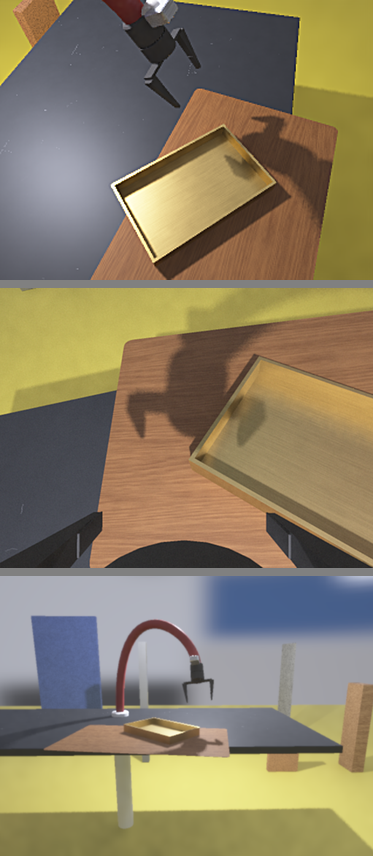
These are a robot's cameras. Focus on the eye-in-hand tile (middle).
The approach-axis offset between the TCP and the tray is 0.13 m.
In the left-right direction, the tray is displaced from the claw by 0.16 m to the right.
